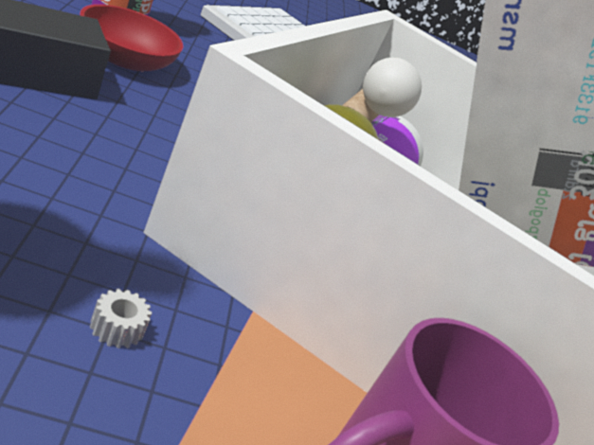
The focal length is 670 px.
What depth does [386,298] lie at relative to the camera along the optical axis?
0.331 meters

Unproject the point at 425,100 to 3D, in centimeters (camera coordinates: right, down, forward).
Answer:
(10.5, -9.9, 54.1)

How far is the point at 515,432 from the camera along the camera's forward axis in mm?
280

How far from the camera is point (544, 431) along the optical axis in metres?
0.260

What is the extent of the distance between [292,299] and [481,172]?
0.124m

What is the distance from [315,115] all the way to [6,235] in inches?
6.65

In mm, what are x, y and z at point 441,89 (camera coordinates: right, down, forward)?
(116, -107, 532)

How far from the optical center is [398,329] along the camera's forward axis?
334mm

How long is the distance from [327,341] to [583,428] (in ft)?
0.429

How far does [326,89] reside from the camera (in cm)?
48.6

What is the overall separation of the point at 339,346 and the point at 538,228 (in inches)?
5.14

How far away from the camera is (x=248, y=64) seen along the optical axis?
1.074 feet

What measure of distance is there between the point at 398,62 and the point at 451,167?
142 millimetres

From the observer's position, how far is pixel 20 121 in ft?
1.407

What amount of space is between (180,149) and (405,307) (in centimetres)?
14.3

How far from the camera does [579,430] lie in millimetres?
308

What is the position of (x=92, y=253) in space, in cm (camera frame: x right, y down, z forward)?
(-10.9, 1.6, 35.9)

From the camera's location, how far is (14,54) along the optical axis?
0.444 m
